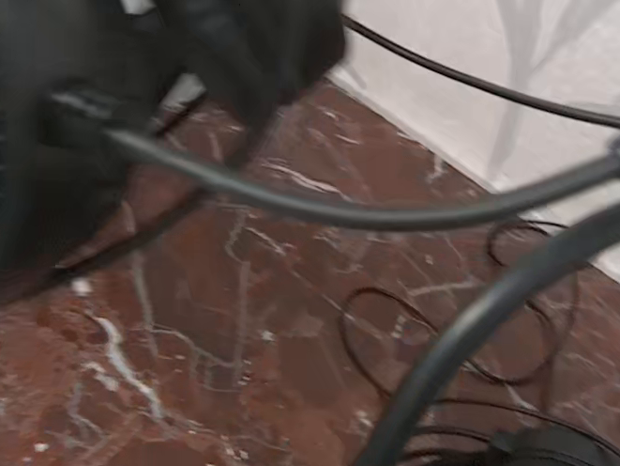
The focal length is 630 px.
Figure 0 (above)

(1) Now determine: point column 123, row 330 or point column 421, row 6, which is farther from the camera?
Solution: point column 421, row 6
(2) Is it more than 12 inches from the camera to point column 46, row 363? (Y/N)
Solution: Y
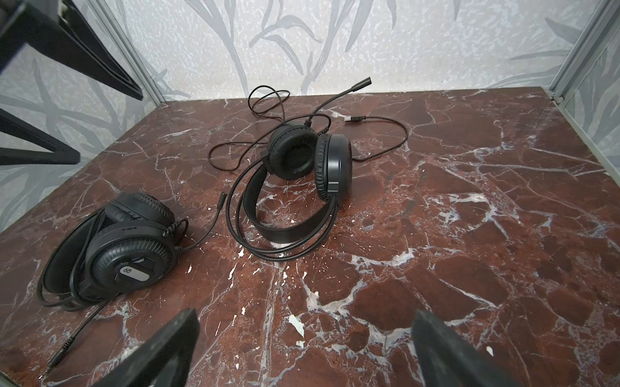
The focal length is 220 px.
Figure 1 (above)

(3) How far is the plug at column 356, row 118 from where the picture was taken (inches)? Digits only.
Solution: 20.2
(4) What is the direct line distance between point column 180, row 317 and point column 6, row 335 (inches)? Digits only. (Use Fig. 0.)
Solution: 5.7
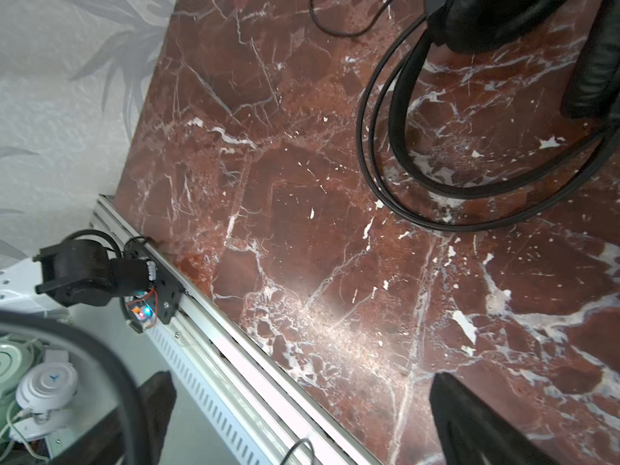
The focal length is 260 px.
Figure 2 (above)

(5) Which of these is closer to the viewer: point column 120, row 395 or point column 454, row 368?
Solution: point column 120, row 395
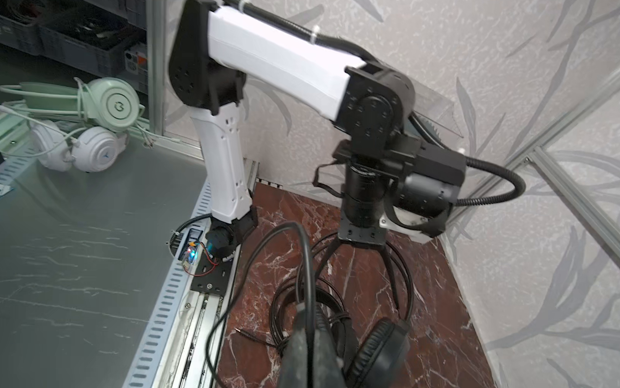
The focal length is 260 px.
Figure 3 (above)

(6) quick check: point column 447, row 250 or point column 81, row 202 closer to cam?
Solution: point column 81, row 202
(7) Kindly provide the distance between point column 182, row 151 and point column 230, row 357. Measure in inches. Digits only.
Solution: 20.6
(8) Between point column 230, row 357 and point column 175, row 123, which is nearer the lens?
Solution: point column 230, row 357
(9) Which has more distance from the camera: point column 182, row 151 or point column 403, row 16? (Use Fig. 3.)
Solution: point column 182, row 151
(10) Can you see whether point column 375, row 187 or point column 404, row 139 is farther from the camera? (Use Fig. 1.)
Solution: point column 404, row 139
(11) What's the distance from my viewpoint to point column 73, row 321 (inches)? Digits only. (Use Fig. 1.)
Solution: 12.7
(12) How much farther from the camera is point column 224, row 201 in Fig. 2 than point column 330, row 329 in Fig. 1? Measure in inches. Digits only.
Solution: 6.0
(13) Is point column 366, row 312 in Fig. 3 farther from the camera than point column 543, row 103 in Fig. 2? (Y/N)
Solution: Y
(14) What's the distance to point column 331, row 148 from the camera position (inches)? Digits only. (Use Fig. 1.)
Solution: 12.4
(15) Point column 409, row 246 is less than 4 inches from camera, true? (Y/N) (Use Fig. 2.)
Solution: N
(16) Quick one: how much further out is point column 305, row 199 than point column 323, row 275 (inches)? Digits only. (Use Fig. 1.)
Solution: 3.7
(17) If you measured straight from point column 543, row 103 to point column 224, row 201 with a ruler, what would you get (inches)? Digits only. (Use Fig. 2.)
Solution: 15.1
